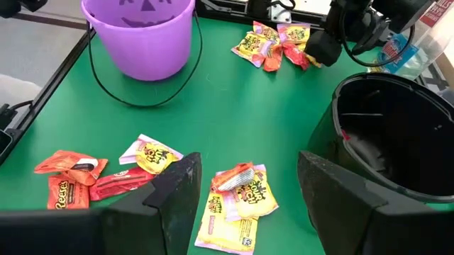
If I'm the end effector, what's the offset to the red packet at (x=112, y=185) from my fingertips? Answer in a sentence. The displacement from the fingertips to the red packet at (x=112, y=185) in the end-effector frame is 16.8 centimeters left, 13.2 centimeters down and 17.2 centimeters forward.
How much should the hand move up or down, in its own frame, to line up with the orange packet at (x=78, y=166)? Answer in a sentence. According to the wrist camera, the orange packet at (x=78, y=166) sits relative to the claw's center line at 10.7 centimeters down.
Identify whether the end effector should move up or down in the wrist image to point at the yellow candy packet at (x=225, y=236). Answer in a sentence. To line up on the yellow candy packet at (x=225, y=236), the camera view shows the gripper should go down.
Tell me how much farther the gripper must advance to line up with the yellow candy packet at (x=225, y=236). Answer in a sentence. Along the tool axis, the yellow candy packet at (x=225, y=236) sits beyond the tool tip by 13.9 centimeters.
Where does the orange packet at (x=78, y=166) sit laterally compared with the fingertips? Answer in a sentence. With respect to the gripper tips, the lateral displacement of the orange packet at (x=78, y=166) is 21.6 centimeters left.
remaining fingertip advance to the orange packet at (x=78, y=166)? Answer in a sentence. In the gripper's forward direction, the gap from the tips to the orange packet at (x=78, y=166) measures 18.1 centimeters.
